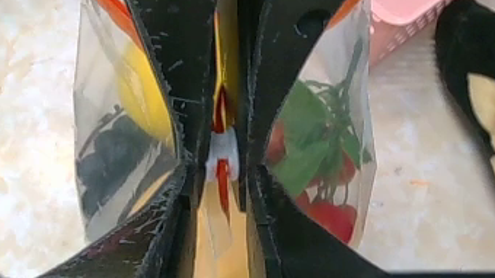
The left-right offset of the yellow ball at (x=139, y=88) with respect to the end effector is 3 cm left.
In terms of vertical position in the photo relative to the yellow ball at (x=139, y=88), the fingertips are further down.
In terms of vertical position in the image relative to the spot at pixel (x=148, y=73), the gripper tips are further down.
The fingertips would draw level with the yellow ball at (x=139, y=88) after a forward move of 6 cm.
